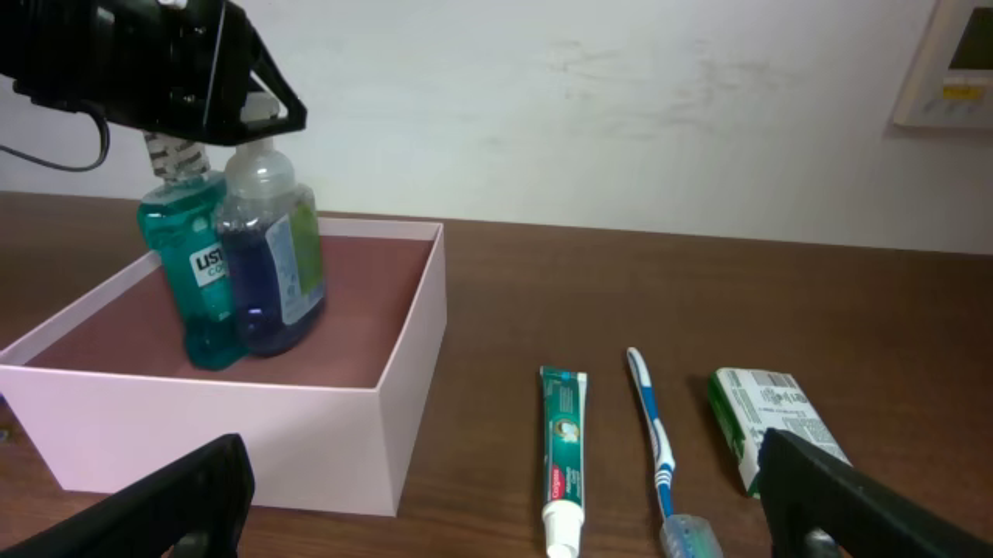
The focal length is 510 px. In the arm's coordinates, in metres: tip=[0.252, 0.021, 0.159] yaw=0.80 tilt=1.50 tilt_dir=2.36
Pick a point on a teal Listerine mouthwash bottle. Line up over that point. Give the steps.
Teal Listerine mouthwash bottle: at (177, 206)
Spot straight below the gripper: below the picture
Gap right in the picture ≈ -0.197 m
Gap up in the picture ≈ 0.229 m
Picture right, in the arm's axes = (cos(yaw), sin(yaw)) = (cos(0.80), sin(0.80)) = (0.697, 0.717)
Picture up, in the arm's axes = (-sin(yaw), cos(yaw)) = (-0.717, 0.697)
Move = gap right · picture right + gap up · picture up = -0.197 · (0.697, 0.717) + 0.229 · (-0.717, 0.697) = (-0.302, 0.018) m
Target = tip + move = (0.252, 0.021) + (-0.302, 0.018) = (-0.050, 0.039) m
Length of the move = √((-0.302)² + 0.018²) = 0.303 m
Lined up before moving (within 0.02 m)? 0.303 ≥ 0.02, so no
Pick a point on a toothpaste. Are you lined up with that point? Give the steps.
Toothpaste: at (563, 385)
Spot straight below the gripper: below the picture
Gap right in the picture ≈ 0.051 m
Gap up in the picture ≈ 0.203 m
Picture right, in the arm's axes = (cos(yaw), sin(yaw)) = (cos(0.80), sin(0.80)) = (0.697, 0.717)
Picture up, in the arm's axes = (-sin(yaw), cos(yaw)) = (-0.717, 0.697)
Move = gap right · picture right + gap up · picture up = 0.051 · (0.697, 0.717) + 0.203 · (-0.717, 0.697) = (-0.110, 0.178) m
Target = tip + move = (0.252, 0.021) + (-0.110, 0.178) = (0.142, 0.199) m
Length of the move = √((-0.110)² + 0.178²) = 0.209 m
Lined up (within 0.02 m)? 0.209 ≥ 0.02, so no
